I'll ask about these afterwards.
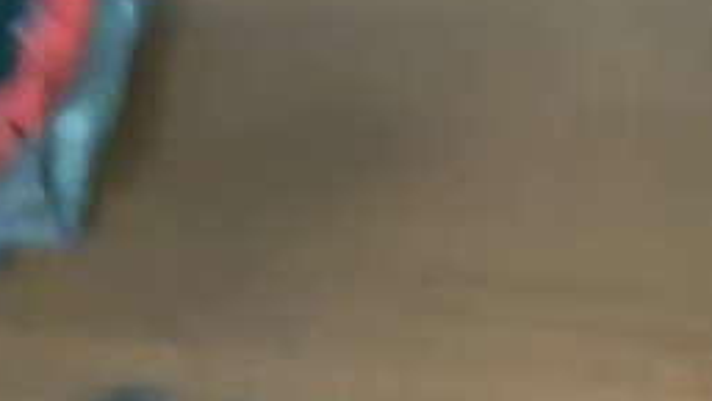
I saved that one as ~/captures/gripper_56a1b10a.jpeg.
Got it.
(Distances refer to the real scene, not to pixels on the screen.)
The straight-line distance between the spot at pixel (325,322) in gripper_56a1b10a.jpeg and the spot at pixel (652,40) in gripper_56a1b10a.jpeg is 11.0 inches.
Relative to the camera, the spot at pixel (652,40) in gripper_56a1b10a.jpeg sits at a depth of 22.4 inches.
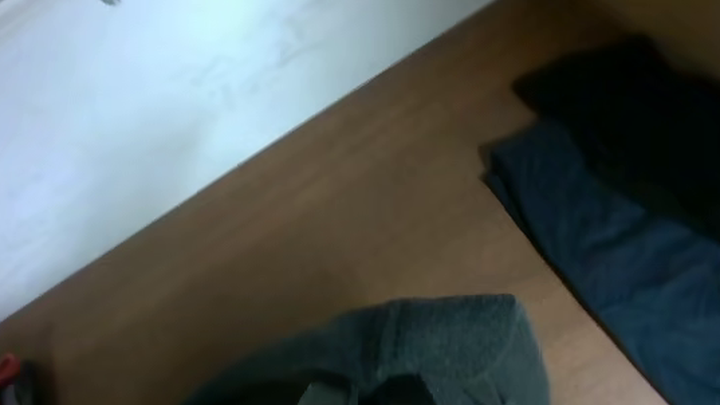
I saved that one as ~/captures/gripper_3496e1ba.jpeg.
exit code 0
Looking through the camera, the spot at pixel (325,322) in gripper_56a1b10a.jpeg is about 22.6 inches away.
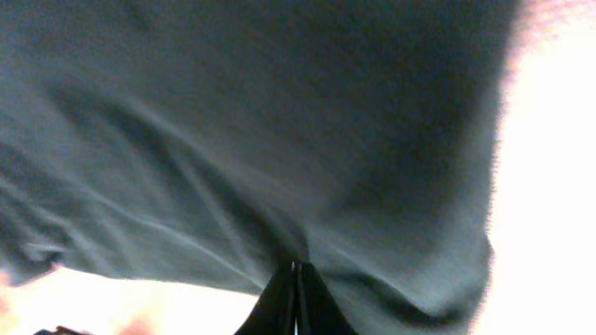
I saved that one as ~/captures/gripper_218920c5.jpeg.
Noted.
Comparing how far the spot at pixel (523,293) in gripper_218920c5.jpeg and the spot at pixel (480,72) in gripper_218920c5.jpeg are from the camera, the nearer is the spot at pixel (480,72) in gripper_218920c5.jpeg.
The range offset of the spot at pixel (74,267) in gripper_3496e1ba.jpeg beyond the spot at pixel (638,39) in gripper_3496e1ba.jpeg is 6.4 inches.
